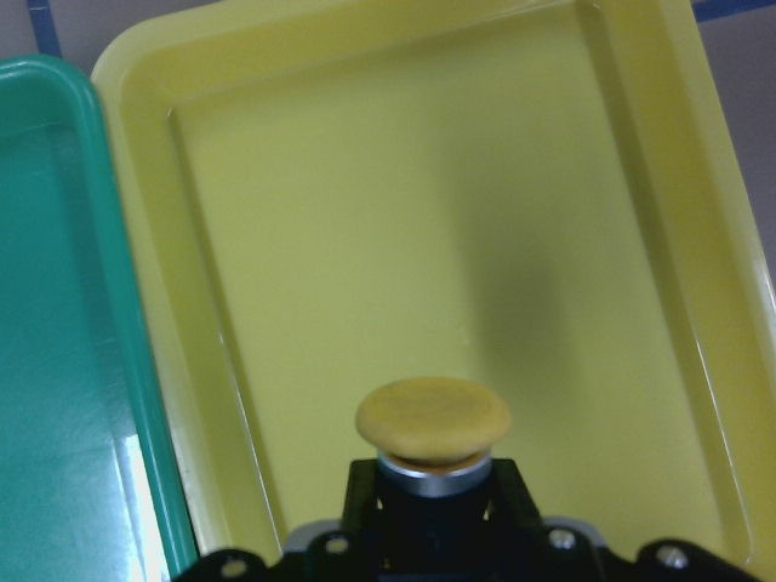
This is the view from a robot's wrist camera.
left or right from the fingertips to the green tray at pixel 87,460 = left
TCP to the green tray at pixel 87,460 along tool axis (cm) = 9
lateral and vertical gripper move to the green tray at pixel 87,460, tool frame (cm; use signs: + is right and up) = -15, -3
